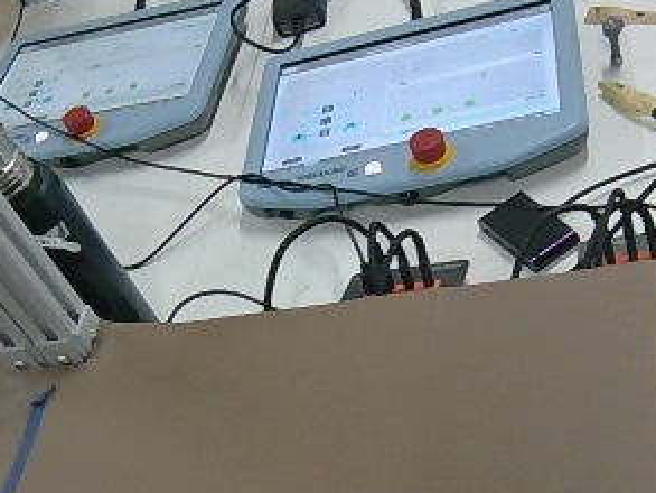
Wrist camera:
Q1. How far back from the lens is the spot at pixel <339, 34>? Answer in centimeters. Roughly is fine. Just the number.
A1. 107

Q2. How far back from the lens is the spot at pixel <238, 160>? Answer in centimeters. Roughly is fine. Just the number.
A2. 98

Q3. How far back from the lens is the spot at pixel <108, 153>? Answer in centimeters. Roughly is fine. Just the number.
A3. 103

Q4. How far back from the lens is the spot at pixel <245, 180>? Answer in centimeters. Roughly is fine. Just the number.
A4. 90

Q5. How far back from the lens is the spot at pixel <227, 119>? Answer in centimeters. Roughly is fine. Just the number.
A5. 103

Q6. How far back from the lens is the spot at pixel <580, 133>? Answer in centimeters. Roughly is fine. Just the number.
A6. 80

